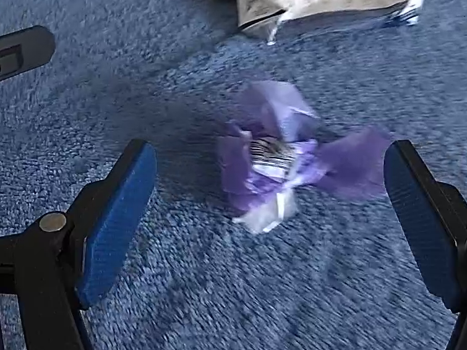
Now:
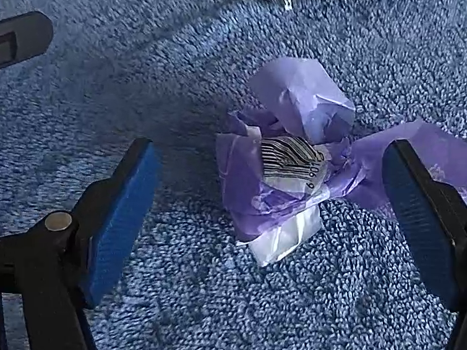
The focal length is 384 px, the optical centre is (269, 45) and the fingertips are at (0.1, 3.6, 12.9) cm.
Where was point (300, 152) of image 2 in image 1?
[279, 148]
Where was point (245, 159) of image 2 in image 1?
[238, 153]
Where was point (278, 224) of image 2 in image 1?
[264, 202]
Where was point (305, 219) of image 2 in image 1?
[284, 200]
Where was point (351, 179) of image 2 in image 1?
[318, 171]
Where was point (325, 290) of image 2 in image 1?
[301, 259]
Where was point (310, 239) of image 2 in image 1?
[288, 219]
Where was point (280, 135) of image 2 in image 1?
[265, 136]
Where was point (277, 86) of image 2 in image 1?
[260, 100]
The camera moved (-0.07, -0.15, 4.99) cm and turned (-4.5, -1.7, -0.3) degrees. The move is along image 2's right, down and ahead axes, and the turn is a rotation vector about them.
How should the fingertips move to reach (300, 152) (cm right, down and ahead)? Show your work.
Match in image 1: (279, 148)
Lens distortion: small
With the camera's turn undone = (279, 148) rotated by (4.5, 1.7, 0.3) degrees = (290, 116)
Shift in y = 116 - 152 = -36 px
Pixels from centre = 116 - 45 = 71 px
Depth = (focal length × move down - pixels from centre × move ahead) / shift = (384 × (-0.15) - 71 × 4.99) / (-36) = (-57.6 - 354.29) / (-36) = -411.89 / (-36) = 11.4 cm
Right of the camera = (x - centre x) × depth / focal length = (300 - 269) × 11.4 / 384 = 0.9 cm
Down from the camera = (y - centre y) × depth / focal length = (152 - 45) × 11.4 / 384 = 3.2 cm
Offset = (right, down, depth) - fingertips = (0.9, 3.2, 11.4) - (0.1, 3.6, 12.9) = (0.8, -0.4, -1.5) cm
Between the fingers? yes
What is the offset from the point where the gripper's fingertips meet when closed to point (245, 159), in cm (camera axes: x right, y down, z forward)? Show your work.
Match in image 1: (238, 153)
Lens distortion: small
With the camera's turn undone = (238, 153) rotated by (4.5, 1.7, 0.3) degrees = (249, 121)
Shift in y = 121 - 159 = -38 px
Pixels from centre = 121 - 45 = 76 px
Depth = (focal length × move down - pixels from centre × move ahead) / shift = (384 × (-0.15) - 76 × 4.99) / (-38) = (-57.6 - 379.24) / (-38) = -436.84 / (-38) = 11.5 cm
Right of the camera = (x - centre x) × depth / focal length = (245 - 269) × 11.5 / 384 = -0.7 cm
Down from the camera = (y - centre y) × depth / focal length = (159 - 45) × 11.5 / 384 = 3.4 cm
Offset = (right, down, depth) - fingertips = (-0.7, 3.4, 11.5) - (0.1, 3.6, 12.9) = (-0.8, -0.2, -1.4) cm
Between the fingers? yes
